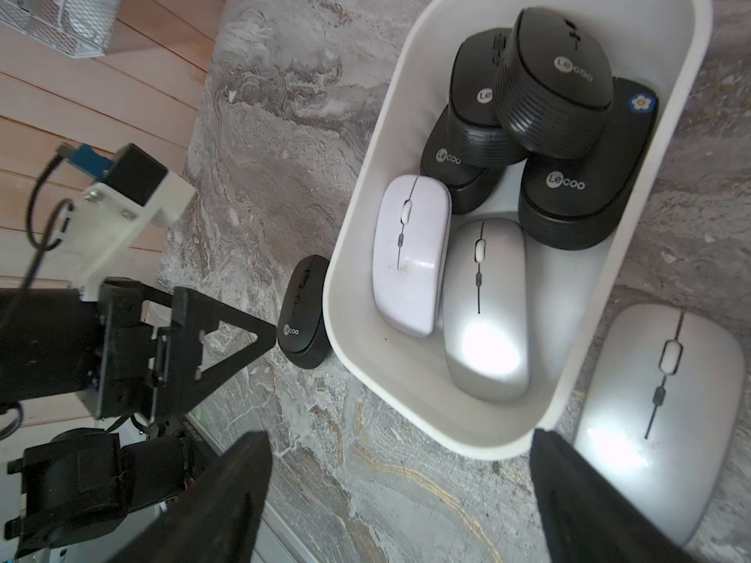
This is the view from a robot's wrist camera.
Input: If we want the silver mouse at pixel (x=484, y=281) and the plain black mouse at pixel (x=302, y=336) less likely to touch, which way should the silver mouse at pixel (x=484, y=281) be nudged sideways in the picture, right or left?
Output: right
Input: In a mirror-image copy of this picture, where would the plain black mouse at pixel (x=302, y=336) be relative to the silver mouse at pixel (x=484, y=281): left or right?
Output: right
